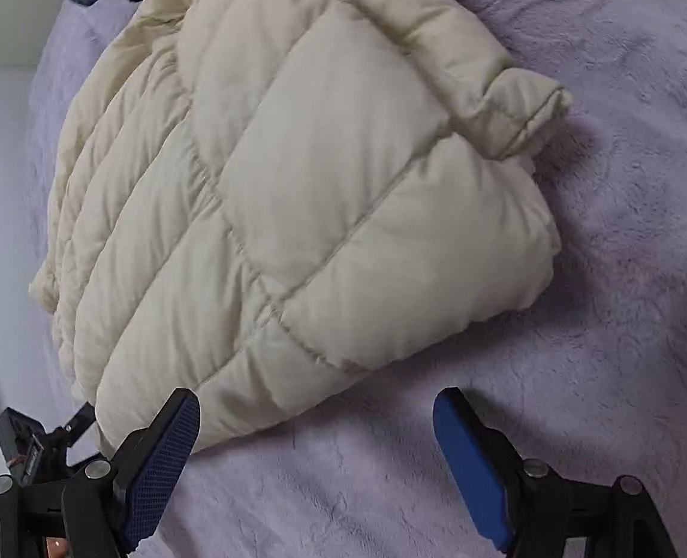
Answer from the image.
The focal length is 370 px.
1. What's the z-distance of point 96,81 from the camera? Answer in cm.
16.6 cm
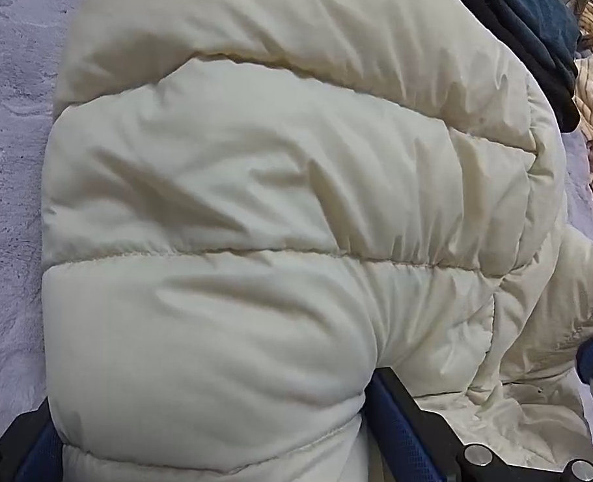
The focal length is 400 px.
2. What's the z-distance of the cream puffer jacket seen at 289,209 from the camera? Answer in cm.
8.2 cm
